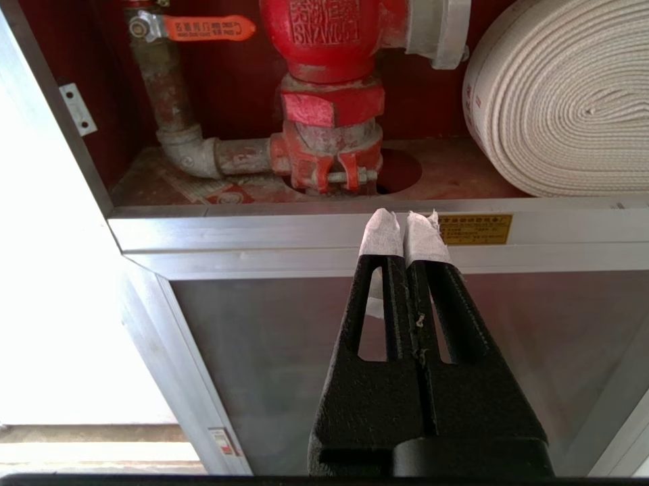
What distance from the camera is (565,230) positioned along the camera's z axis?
377mm

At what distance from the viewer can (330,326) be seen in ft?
1.606

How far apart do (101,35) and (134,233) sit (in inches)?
7.56

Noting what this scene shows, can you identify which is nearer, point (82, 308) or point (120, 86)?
point (120, 86)

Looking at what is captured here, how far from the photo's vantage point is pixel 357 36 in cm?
33.8

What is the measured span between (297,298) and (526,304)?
240mm

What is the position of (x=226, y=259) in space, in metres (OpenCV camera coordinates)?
(-0.093, 0.016, 0.430)

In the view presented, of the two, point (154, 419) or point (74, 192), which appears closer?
point (74, 192)

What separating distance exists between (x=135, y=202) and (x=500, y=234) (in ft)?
1.134

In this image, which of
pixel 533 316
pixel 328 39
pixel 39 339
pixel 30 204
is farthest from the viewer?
pixel 39 339

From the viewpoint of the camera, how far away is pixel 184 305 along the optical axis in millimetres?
479

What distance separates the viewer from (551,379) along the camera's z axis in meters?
0.525

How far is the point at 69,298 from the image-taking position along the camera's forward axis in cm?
81.5

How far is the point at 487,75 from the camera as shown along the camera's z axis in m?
0.358

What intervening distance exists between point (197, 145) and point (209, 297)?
15.4 cm

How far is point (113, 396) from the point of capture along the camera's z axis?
3.342ft

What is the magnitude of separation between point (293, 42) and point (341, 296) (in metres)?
0.243

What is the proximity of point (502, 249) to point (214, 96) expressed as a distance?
330mm

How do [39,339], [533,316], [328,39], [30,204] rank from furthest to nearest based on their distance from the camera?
[39,339] > [30,204] > [533,316] > [328,39]

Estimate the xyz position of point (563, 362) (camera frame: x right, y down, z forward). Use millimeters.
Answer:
(287, 145, 504)

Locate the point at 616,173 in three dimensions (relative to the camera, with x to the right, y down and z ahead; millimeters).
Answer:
(265, -63, 376)

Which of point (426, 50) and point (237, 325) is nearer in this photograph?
point (426, 50)

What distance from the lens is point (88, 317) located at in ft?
2.774
